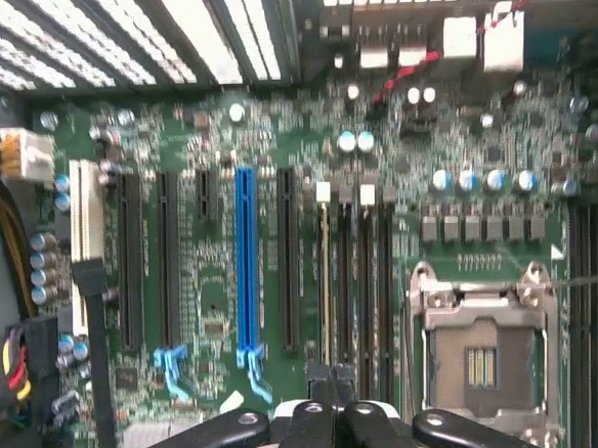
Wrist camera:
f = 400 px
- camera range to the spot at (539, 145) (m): 0.199
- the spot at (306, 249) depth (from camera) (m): 0.204
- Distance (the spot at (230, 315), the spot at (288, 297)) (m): 0.033
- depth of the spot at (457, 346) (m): 0.196
